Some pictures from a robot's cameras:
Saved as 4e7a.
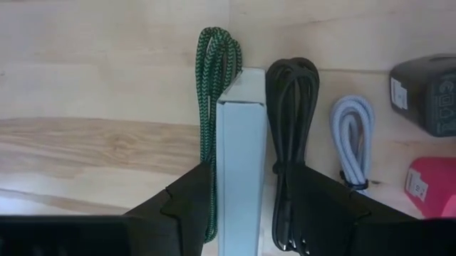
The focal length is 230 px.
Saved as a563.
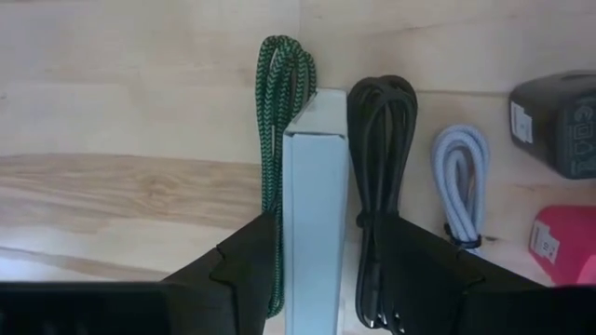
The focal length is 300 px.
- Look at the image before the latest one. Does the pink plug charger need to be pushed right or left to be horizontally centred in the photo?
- left
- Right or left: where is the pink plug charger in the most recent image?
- right
